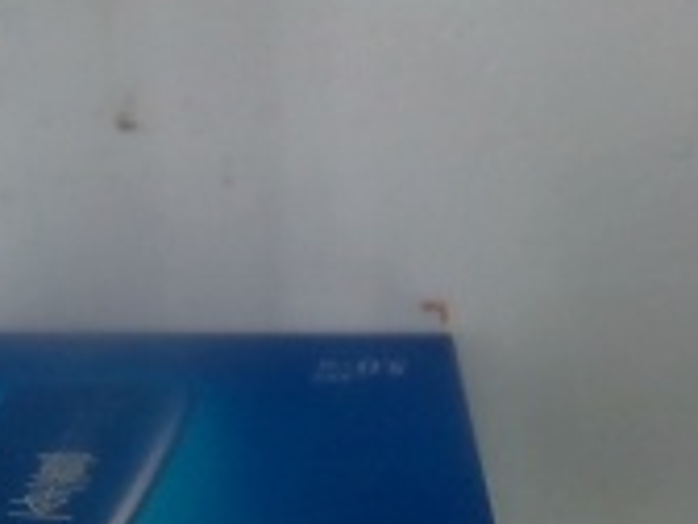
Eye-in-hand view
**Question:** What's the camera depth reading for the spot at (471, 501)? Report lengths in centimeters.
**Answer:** approximately 25.5 cm

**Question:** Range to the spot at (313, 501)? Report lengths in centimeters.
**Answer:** approximately 25.2 cm

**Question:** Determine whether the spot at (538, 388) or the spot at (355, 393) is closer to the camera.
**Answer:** the spot at (355, 393)

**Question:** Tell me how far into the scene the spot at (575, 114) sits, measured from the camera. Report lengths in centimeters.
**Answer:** approximately 32.2 cm

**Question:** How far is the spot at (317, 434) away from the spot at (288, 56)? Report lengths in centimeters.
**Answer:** approximately 12.9 cm

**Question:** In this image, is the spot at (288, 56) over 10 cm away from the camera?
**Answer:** yes

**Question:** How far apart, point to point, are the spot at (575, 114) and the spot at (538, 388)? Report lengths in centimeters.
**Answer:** approximately 10.7 cm

